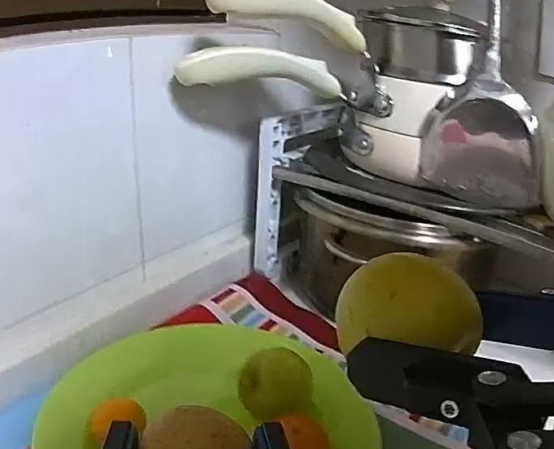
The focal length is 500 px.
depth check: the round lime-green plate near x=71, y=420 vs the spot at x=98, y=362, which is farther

the spot at x=98, y=362

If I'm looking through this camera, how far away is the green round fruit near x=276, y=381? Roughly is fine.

approximately 31 centimeters

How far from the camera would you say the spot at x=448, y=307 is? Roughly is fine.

approximately 15 centimeters

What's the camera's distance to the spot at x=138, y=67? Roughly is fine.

approximately 35 centimeters

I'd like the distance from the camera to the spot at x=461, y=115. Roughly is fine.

approximately 36 centimeters

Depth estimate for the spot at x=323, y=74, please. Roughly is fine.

approximately 39 centimeters

